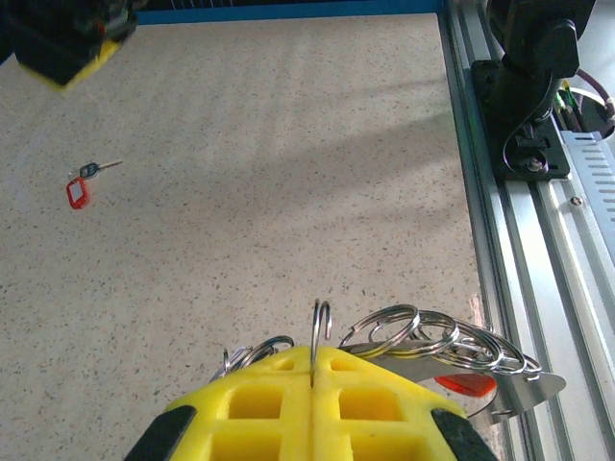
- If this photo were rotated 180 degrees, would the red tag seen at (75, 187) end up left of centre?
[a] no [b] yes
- a
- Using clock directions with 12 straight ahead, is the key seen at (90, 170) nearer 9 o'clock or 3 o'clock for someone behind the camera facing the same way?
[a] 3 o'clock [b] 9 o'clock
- b
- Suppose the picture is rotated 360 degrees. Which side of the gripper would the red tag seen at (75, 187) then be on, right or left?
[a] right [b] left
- b
